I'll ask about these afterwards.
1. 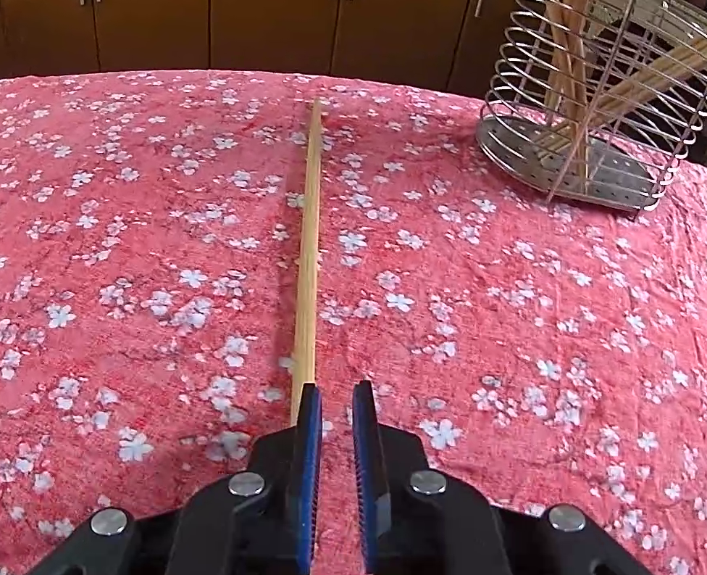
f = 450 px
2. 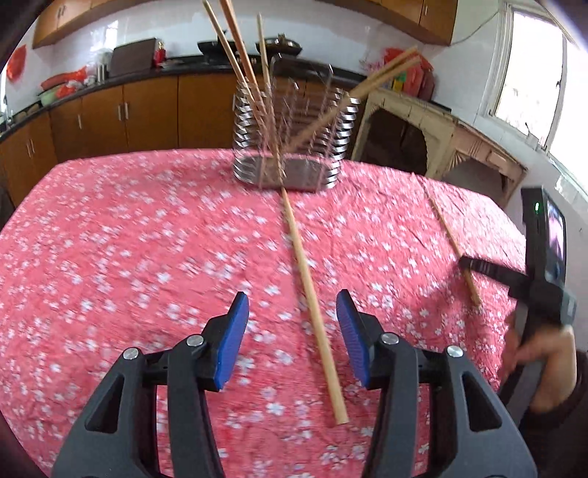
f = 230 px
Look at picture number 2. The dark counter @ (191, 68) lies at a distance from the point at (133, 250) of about 1.252 m.
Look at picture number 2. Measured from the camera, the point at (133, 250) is 0.168 m away.
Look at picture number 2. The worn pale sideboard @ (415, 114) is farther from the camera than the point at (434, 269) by 0.533 m.
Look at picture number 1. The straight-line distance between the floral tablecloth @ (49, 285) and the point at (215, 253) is 0.070 m.
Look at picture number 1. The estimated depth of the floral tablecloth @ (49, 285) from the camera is 0.145 m.
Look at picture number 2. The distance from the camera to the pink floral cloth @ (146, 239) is 0.181 m.
